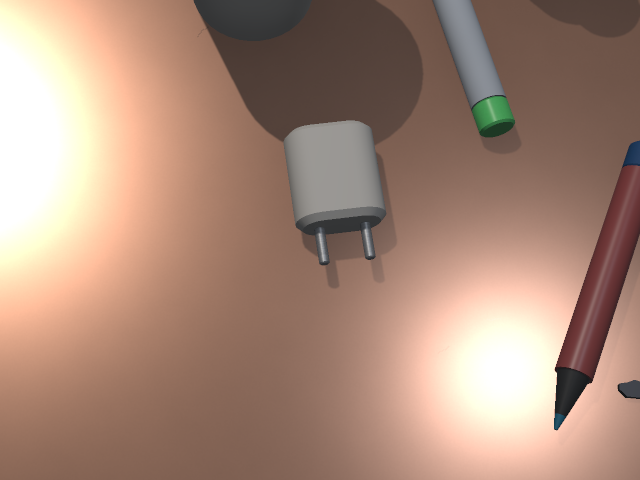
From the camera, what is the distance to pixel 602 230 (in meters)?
0.48

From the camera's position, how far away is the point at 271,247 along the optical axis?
483mm

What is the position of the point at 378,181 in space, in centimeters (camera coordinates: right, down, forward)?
(2.4, -2.4, 47.7)

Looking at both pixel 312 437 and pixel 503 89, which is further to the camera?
pixel 503 89

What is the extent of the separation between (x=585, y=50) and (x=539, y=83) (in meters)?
0.03

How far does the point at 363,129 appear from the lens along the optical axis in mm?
481

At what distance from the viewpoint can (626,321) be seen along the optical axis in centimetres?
47.9

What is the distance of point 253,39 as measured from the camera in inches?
20.30

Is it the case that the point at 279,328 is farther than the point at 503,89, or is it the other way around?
the point at 503,89

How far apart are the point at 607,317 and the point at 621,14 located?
0.15m

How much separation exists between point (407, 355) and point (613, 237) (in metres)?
0.10

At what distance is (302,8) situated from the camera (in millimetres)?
507

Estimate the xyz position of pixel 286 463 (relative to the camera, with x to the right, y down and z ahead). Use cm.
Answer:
(-1.3, 8.8, 45.2)

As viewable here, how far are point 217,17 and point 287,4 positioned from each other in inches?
1.32

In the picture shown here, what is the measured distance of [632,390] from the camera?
0.47 m

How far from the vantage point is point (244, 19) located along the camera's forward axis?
495 mm
